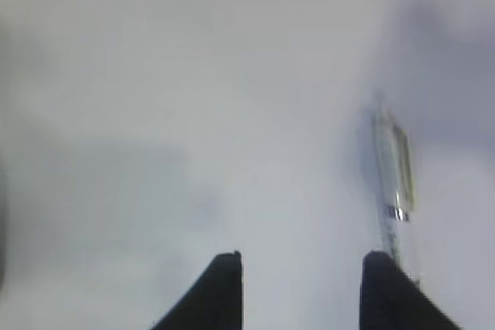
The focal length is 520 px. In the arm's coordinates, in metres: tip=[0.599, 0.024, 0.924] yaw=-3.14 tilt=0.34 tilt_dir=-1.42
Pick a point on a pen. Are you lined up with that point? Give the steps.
Pen: pixel (391, 137)
Where the gripper would land: (311, 205)
Offset right in the image ≈ 0.039 m
Offset up in the image ≈ 0.035 m
Image right, in the arm's axes = (cos(yaw), sin(yaw)) = (cos(-3.14), sin(-3.14)) = (-1.000, -0.002)
Image up, in the arm's axes = (-sin(yaw), cos(yaw)) = (0.002, -1.000)
Move = offset right × image right + offset up × image up = 0.039 × (-1.000, -0.002) + 0.035 × (0.002, -1.000) = (-0.039, -0.035) m
New position = tip + move = (0.599, 0.024) + (-0.039, -0.035) = (0.560, -0.011) m
Distance to move = √((-0.039)² + (-0.035)²) = 0.052 m
Lined up (within 0.02 m)? 0.052 ≥ 0.02, so no
